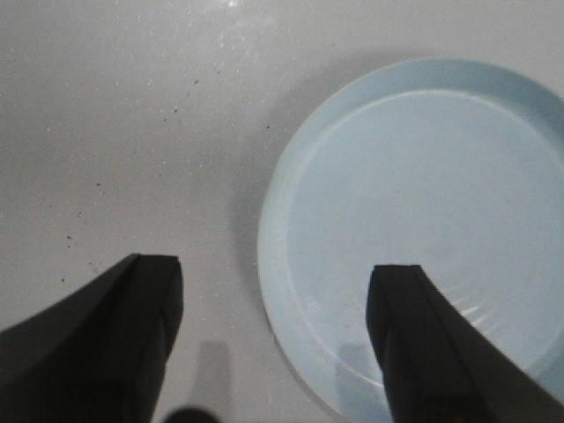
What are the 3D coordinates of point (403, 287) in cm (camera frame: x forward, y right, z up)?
(10.1, 2.8, -2.2)

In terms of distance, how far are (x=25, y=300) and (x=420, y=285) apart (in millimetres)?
202

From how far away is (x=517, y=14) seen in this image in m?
0.24

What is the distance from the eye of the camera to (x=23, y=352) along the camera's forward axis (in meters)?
0.07

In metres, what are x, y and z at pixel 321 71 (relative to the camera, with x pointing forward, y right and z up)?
(0.233, 0.021, 0.064)

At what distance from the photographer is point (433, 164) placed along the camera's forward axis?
23.5cm

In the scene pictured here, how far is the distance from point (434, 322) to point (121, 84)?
19.6 centimetres

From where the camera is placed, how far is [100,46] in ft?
0.74

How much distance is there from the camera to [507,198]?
0.780 ft

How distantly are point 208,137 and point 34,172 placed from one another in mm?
89

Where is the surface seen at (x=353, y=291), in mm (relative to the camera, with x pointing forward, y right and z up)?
(230, 38, -53)

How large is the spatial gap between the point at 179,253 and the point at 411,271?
145 mm

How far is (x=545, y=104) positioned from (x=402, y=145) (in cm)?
8.3

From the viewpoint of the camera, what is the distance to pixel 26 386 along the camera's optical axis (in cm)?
6.4

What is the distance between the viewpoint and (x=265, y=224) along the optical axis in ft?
0.75

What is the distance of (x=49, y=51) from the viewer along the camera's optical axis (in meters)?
0.22

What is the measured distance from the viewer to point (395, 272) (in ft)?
0.35

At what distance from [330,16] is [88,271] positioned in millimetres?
184
